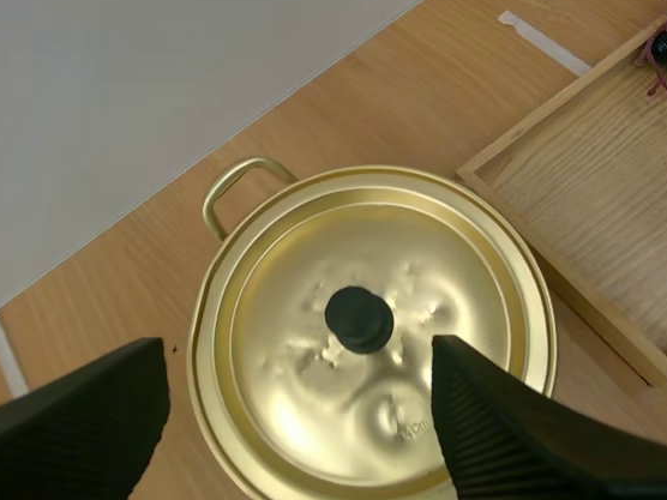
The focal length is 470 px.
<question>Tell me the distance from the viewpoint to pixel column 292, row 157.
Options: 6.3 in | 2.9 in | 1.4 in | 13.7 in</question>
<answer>13.7 in</answer>
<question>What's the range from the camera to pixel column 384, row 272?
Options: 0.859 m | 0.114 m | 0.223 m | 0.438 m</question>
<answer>0.223 m</answer>
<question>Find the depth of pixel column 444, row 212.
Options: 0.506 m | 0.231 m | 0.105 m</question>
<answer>0.231 m</answer>
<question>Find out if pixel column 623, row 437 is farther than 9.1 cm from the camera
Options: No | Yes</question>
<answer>No</answer>
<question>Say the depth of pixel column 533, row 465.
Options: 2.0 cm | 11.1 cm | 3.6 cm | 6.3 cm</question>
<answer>6.3 cm</answer>
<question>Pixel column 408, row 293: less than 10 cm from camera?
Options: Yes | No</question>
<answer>No</answer>
